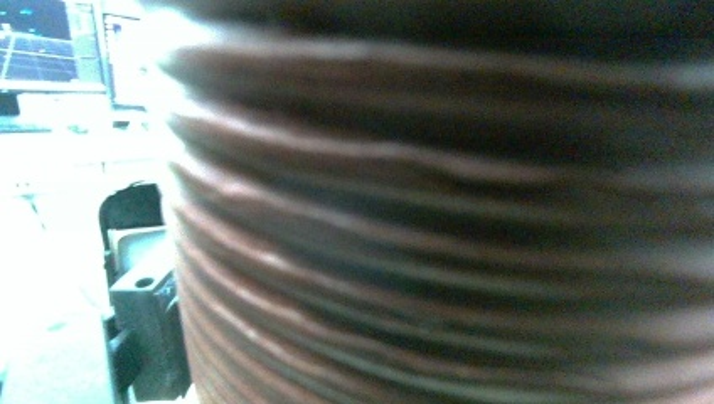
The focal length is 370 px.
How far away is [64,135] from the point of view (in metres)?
1.339

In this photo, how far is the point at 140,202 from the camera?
0.977 m

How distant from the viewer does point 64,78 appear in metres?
1.418

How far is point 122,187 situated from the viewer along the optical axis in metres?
0.928
